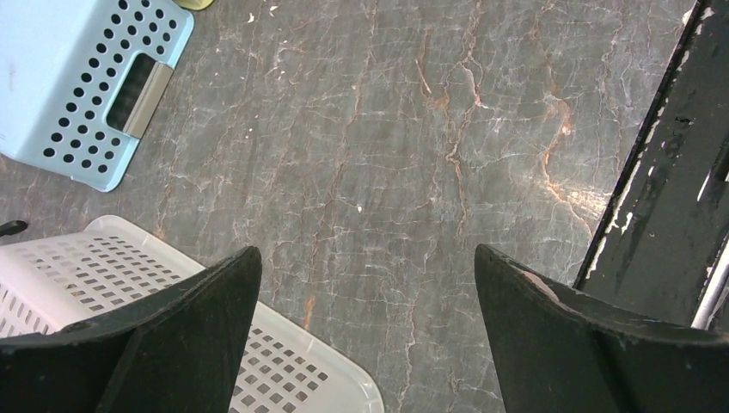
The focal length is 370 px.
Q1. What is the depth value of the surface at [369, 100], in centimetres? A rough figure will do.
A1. Depth: 31 centimetres.

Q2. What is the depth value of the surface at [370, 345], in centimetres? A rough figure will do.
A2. Depth: 28 centimetres.

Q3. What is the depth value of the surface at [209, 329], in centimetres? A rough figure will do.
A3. Depth: 10 centimetres.

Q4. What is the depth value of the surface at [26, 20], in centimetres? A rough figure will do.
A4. Depth: 33 centimetres.

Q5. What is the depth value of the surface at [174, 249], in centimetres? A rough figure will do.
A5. Depth: 34 centimetres.

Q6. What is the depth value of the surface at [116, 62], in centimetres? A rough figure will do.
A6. Depth: 34 centimetres.

